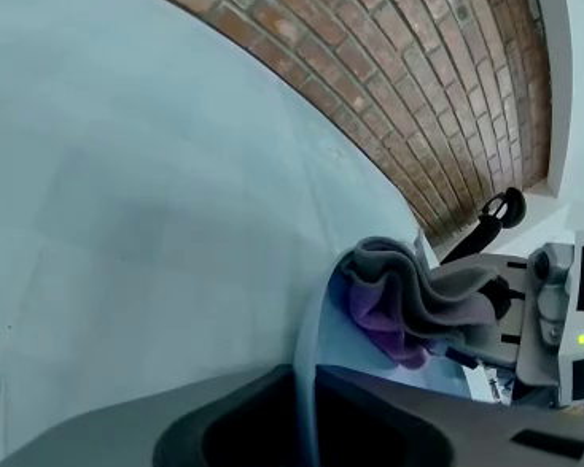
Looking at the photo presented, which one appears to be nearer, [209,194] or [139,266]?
[139,266]

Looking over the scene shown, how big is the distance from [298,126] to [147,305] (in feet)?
1.142

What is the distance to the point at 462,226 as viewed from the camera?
1143 millimetres

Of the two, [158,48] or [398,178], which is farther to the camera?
[398,178]

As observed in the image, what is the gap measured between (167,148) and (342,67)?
1.685 ft

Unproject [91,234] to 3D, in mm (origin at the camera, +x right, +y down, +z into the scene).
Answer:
(-83, -1, 83)

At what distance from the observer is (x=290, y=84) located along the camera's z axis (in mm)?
501

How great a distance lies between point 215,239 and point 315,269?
8.5 centimetres

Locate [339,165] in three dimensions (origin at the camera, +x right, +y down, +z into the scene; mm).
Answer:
(81, -116, 399)

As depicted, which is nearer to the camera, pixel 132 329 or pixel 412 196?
pixel 132 329

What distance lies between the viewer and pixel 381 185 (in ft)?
1.970

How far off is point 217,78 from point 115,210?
23.2cm

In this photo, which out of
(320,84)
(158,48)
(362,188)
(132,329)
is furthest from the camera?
(320,84)

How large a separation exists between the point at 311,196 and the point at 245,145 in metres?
0.084

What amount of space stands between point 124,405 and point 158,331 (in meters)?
0.031

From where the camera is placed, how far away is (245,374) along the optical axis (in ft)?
0.323

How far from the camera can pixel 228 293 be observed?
0.118 metres

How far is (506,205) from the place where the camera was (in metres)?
0.799

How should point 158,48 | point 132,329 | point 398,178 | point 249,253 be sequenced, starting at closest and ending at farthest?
point 132,329, point 249,253, point 158,48, point 398,178

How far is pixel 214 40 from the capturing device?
331 millimetres

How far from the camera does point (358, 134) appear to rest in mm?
636

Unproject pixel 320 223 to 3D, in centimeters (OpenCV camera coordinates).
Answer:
(2.8, -1.0, 23.2)

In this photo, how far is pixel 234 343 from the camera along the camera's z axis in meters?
0.104
